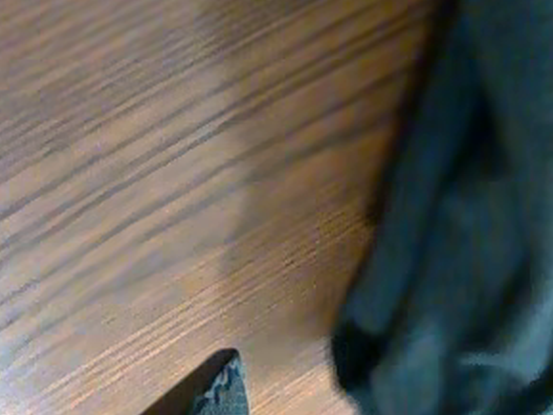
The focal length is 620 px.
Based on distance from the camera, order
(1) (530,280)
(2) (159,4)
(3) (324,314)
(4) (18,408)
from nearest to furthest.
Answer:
1. (2) (159,4)
2. (1) (530,280)
3. (4) (18,408)
4. (3) (324,314)

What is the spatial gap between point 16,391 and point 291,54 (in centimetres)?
9.2

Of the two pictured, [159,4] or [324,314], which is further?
[324,314]

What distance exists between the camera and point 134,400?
0.543 ft

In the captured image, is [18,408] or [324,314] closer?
[18,408]

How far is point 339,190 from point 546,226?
5.0 centimetres

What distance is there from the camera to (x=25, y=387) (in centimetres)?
14.8

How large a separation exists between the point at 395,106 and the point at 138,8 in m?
0.06

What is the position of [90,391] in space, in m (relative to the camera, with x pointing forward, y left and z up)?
(0.157, 0.041, -0.041)

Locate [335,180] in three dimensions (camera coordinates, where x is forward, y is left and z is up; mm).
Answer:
(147, -14, 6)

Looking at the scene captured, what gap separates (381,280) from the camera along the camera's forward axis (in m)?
0.15

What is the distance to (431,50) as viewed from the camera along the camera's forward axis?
134 mm

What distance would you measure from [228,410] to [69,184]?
5.4 centimetres

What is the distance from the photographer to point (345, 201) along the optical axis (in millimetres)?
152

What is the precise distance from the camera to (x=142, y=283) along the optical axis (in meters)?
0.14

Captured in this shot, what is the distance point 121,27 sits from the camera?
0.11 meters

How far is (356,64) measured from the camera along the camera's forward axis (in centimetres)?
12.9

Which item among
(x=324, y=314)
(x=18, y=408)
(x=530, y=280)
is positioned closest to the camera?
(x=530, y=280)

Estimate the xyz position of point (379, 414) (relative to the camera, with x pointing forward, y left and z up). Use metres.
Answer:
(0.156, -0.026, -0.051)

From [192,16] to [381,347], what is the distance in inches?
3.54

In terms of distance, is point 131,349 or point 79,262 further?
point 131,349

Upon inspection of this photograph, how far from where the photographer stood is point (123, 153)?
0.12 meters
